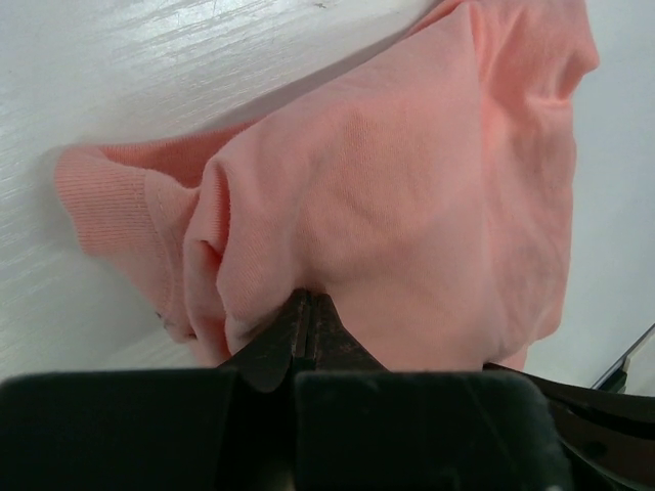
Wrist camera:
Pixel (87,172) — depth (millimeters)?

97 millimeters

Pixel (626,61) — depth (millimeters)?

240 millimeters

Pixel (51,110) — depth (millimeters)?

100 millimeters

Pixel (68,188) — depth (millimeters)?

97 millimeters

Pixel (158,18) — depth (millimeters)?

105 millimeters

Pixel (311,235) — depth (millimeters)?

121 millimeters

